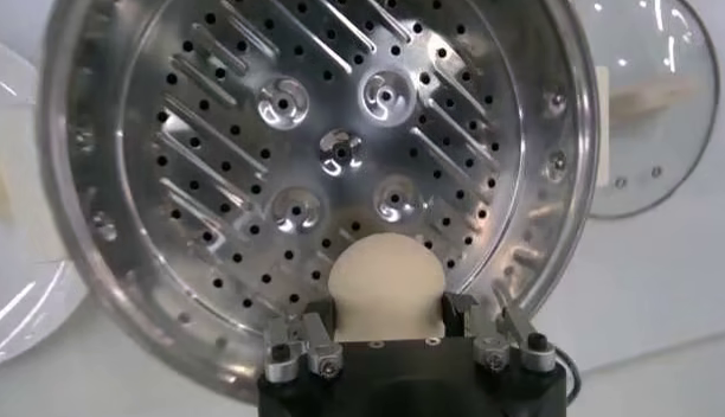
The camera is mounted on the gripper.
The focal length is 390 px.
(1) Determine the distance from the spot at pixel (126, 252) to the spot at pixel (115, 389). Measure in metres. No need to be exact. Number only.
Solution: 0.29
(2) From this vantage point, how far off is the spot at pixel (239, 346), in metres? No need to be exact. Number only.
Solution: 0.25
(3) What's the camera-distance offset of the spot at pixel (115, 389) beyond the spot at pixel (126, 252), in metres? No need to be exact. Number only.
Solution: 0.19
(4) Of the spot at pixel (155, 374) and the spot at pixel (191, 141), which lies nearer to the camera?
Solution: spot at pixel (191, 141)
